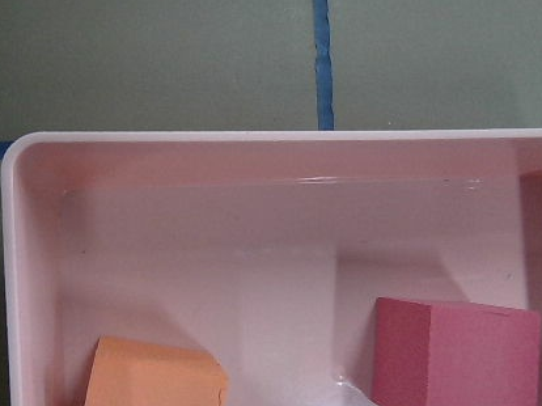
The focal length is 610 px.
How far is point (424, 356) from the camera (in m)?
0.30
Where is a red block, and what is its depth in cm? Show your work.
Pixel: (456, 363)
Endpoints: (374, 362), (537, 372)
Size in the image = √((537 - 374)² + (372 - 362)²) = 163 px
True size ≈ 8.4 cm
Depth = focal length × true size / size in the image = 610 × 8.4 / 163 = 31.4 cm
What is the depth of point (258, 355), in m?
0.34
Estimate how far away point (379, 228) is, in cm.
36.1
